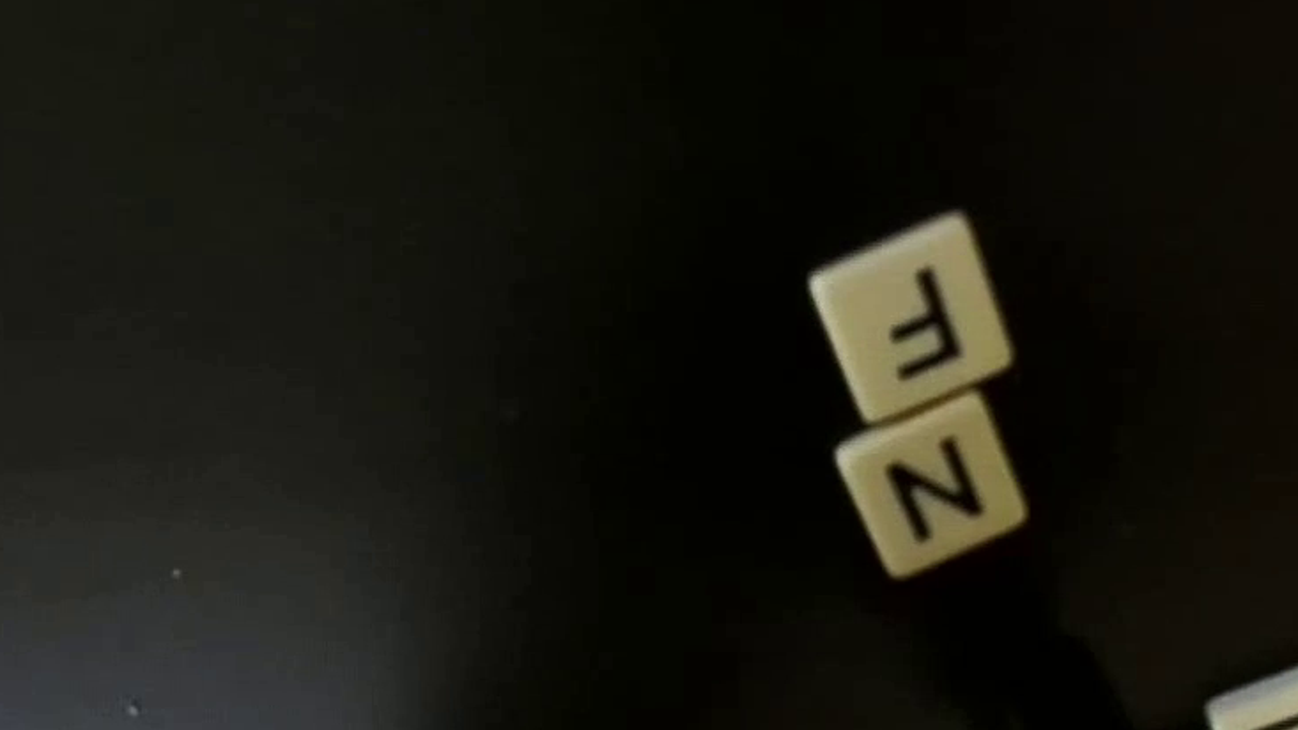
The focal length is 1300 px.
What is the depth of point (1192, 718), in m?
0.184
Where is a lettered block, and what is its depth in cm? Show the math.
Pixel: (927, 466)
Opposite edges: (859, 515), (1004, 457)
Apparent span = √((1004 - 859)² + (515 - 457)²) = 156 px
Actual span ≈ 1.9 cm
Distance = focal length · actual span / apparent span = 1300 · 1.9 / 156 = 15.8 cm
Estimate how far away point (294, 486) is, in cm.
15.5
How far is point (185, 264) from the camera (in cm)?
14.2
